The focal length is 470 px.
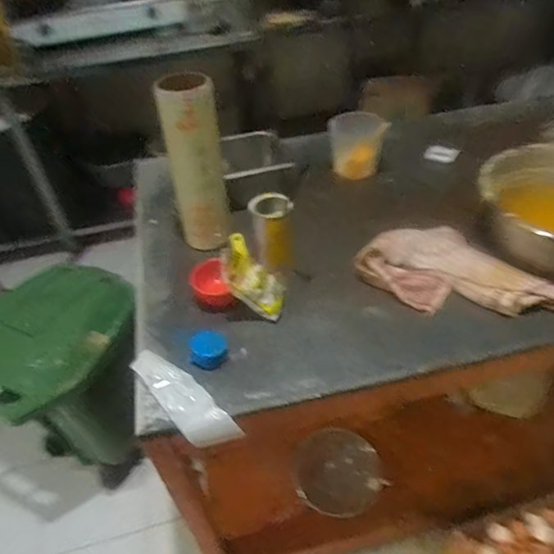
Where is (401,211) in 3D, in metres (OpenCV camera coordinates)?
(0.329, -0.174, 1.232)

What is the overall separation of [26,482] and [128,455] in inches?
14.58

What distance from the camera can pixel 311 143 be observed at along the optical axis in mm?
1179

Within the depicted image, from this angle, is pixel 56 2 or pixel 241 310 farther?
pixel 56 2

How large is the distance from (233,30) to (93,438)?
7.110ft

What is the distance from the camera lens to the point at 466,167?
1196 mm

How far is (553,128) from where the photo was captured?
1.244 m

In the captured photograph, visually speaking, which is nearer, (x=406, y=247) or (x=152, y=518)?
(x=406, y=247)

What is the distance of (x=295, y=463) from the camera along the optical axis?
4.235 feet

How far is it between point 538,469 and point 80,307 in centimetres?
148.1

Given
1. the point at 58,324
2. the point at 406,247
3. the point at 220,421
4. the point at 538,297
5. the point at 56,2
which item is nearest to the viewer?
the point at 220,421

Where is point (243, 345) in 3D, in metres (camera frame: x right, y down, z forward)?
(-0.054, 0.111, 0.759)

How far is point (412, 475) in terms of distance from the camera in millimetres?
1278

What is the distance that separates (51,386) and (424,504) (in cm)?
101.8

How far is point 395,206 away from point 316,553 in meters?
0.958

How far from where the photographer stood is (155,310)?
835 millimetres

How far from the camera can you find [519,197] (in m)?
0.965

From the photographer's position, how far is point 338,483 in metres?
1.287

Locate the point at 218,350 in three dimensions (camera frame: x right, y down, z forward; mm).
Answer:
(-93, 117, 746)

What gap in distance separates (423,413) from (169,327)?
0.793 meters

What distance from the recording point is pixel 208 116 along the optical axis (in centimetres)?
80.1

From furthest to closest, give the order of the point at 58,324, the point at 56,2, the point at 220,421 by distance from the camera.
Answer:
the point at 56,2 > the point at 58,324 > the point at 220,421

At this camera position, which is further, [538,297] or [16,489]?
[16,489]
